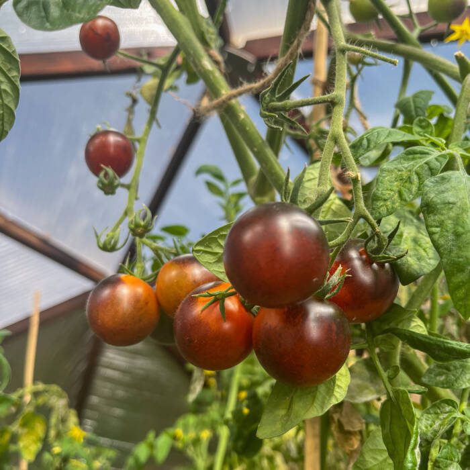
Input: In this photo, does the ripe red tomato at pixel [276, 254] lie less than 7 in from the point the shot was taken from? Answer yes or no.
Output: no
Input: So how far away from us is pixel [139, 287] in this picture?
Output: about 38.6 cm
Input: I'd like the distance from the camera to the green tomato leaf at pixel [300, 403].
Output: about 30.3 cm
